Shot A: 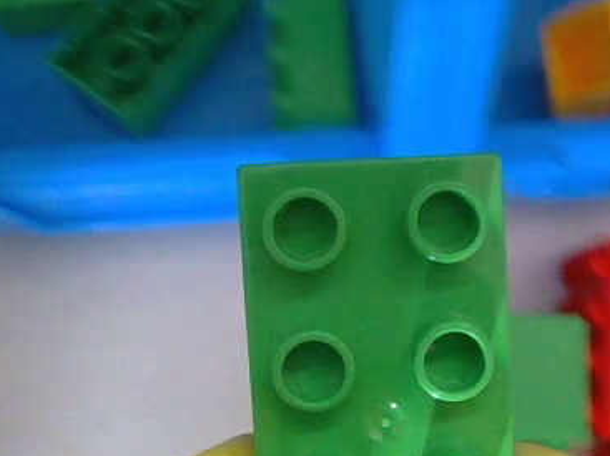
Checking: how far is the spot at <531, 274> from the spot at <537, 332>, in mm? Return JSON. {"value_mm": 40}
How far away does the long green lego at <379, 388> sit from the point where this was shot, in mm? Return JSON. {"value_mm": 76}
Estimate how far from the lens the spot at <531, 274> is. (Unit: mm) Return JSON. {"value_mm": 231}
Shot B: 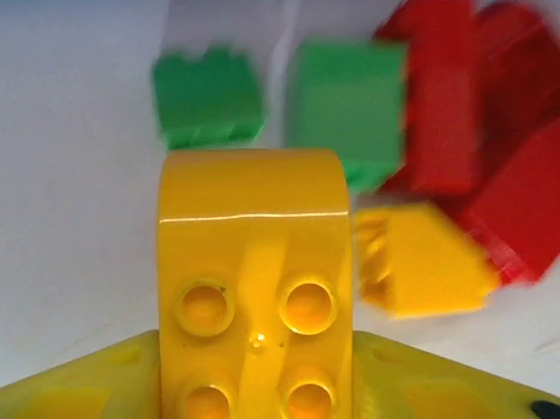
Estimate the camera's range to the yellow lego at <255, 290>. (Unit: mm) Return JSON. {"value_mm": 77}
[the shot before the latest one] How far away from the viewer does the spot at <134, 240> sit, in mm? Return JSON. {"value_mm": 227}
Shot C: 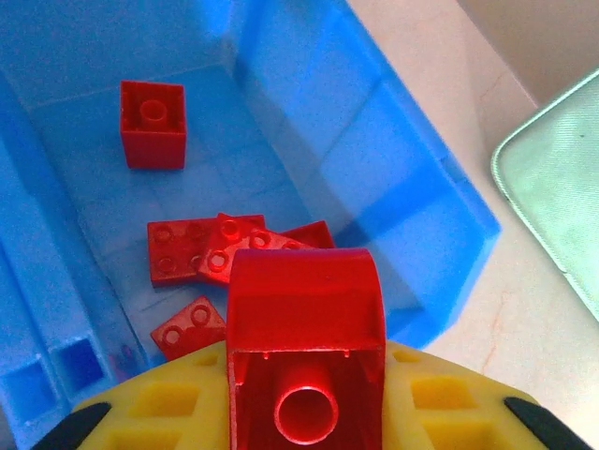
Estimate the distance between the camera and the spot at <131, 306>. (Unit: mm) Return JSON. {"value_mm": 191}
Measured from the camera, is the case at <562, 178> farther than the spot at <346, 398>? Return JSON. {"value": true}
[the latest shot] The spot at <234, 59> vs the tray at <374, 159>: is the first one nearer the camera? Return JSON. {"value": false}
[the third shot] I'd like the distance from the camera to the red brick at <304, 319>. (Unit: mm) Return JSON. {"value_mm": 70}
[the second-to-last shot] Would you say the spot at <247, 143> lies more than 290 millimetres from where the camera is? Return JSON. {"value": false}
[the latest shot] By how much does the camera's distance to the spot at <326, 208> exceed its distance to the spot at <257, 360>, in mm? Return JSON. {"value_mm": 153}
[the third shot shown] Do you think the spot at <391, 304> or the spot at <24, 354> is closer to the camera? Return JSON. {"value": "spot at <24, 354>"}
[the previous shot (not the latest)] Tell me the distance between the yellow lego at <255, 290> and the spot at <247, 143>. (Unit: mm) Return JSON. {"value_mm": 80}
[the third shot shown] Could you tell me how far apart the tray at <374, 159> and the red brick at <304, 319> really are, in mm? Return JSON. {"value_mm": 121}
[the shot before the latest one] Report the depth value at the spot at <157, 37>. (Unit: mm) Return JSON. {"value_mm": 164}
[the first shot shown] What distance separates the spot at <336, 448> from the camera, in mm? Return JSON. {"value_mm": 76}
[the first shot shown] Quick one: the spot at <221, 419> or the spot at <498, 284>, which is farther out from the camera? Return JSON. {"value": "spot at <221, 419>"}
